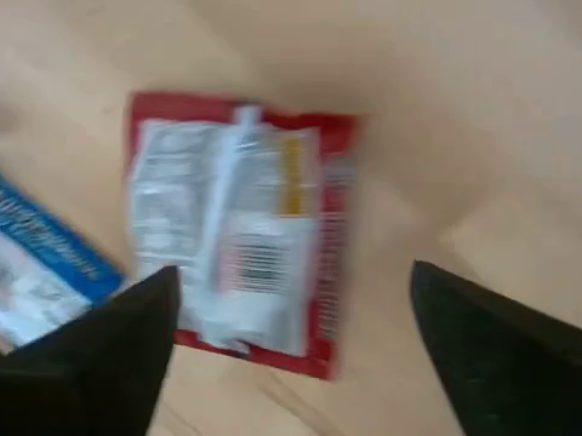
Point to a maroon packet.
x=238, y=218
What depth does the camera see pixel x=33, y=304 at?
About 25.8 cm.
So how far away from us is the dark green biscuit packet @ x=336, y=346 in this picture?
Not in this picture.
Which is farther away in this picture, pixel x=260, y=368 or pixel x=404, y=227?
Pixel x=260, y=368.
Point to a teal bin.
Teal bin not visible.
